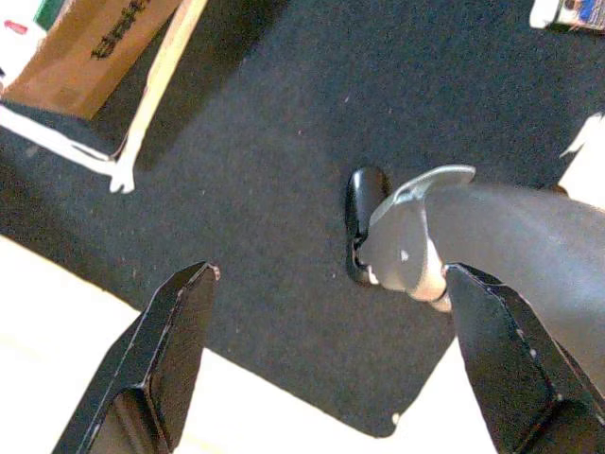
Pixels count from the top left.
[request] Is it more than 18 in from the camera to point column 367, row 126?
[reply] yes
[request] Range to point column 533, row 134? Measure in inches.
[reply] 23.1 in
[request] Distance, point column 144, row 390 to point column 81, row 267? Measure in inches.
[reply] 27.0 in
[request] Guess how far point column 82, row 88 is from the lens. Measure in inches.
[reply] 20.6 in
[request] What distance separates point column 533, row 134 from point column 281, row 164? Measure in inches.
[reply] 15.4 in
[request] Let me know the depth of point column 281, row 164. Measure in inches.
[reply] 23.9 in
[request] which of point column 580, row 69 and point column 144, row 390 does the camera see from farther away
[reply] point column 580, row 69
